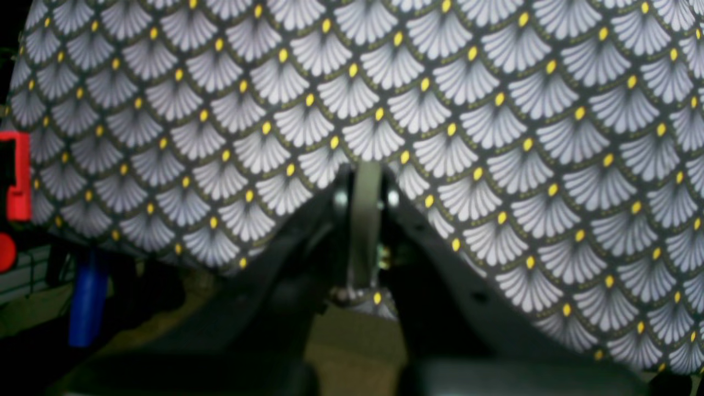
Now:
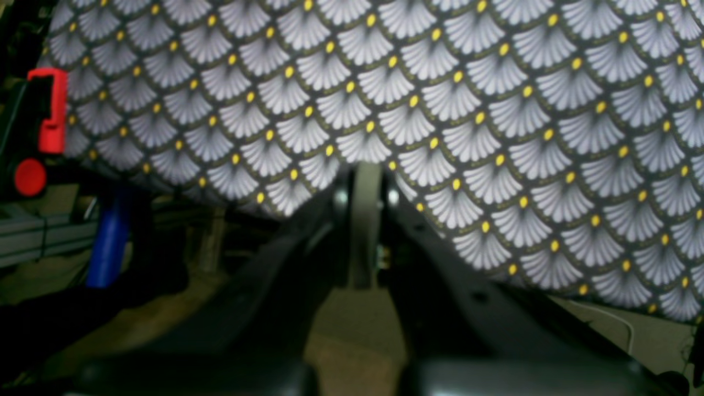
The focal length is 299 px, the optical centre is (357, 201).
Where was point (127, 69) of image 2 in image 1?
[89, 129]
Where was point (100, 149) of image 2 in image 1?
[65, 215]
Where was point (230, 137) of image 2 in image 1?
[206, 199]
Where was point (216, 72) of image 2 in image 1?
[188, 128]
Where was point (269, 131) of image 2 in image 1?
[249, 191]
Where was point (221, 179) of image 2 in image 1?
[199, 244]
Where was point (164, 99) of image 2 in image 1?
[131, 160]
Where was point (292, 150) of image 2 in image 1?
[274, 212]
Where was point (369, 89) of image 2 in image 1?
[354, 144]
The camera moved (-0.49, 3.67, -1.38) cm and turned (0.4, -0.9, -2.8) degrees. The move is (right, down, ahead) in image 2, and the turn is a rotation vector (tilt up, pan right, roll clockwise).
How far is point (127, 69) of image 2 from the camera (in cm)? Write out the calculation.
Match in image 1: (89, 129)
Lens distortion: small
Corrected for the turn = (89, 129) rotated by (-0.4, 0.9, 2.8) degrees = (102, 119)
Parallax in y = 119 - 69 = 50 px
Pixels from centre = 119 - 201 = -82 px
Depth = (focal length * move down - pixels from centre * move ahead) / parallax = (299 * 3.67 - (-82) * (-1.38)) / 50 = (1097.33 - 113.16) / 50 = 984.17 / 50 = 19.7 cm
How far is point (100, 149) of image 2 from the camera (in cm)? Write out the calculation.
Match in image 1: (65, 215)
Lens distortion: small
Corrected for the turn = (65, 215) rotated by (-0.4, 0.9, 2.8) degrees = (74, 203)
Parallax in y = 203 - 149 = 54 px
Pixels from centre = 203 - 201 = 2 px
Depth = (focal length * move down - pixels from centre * move ahead) / parallax = (299 * 3.67 - 2 * (-1.38)) / 54 = (1097.33 - (-2.76)) / 54 = 1100.09 / 54 = 20.4 cm
